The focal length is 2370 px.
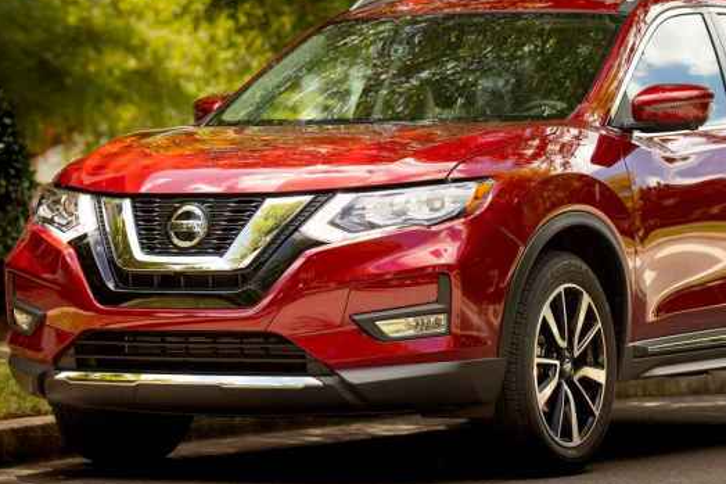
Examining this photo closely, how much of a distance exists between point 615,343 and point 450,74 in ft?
4.37

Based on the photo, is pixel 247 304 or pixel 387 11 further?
pixel 387 11

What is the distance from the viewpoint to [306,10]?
27.2m

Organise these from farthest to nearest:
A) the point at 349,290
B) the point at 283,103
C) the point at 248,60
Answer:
the point at 248,60 > the point at 283,103 > the point at 349,290

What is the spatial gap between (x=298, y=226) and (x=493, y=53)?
68.1 inches

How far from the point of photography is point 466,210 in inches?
335

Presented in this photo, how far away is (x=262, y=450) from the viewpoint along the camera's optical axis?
1058 centimetres

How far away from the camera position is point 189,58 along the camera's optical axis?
150ft

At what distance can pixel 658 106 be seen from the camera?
9.25 metres

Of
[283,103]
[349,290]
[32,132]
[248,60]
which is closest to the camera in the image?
[349,290]

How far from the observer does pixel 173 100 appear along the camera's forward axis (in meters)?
43.3

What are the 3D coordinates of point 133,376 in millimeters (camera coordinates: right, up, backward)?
(-841, -493, -8757)

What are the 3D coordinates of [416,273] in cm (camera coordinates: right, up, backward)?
(19, -11, -843)

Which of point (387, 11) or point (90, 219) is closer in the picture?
point (90, 219)

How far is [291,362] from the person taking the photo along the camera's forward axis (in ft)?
28.2

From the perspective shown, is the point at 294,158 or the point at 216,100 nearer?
the point at 294,158

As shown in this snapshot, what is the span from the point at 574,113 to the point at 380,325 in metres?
1.37

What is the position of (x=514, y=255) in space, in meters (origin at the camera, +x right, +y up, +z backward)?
(0.55, -0.05, -8.67)

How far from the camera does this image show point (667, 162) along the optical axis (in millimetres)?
9563

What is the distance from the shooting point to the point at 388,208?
848 cm

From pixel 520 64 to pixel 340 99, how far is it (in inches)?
31.4

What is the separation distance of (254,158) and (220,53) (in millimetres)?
25807

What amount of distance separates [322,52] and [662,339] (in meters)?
2.04
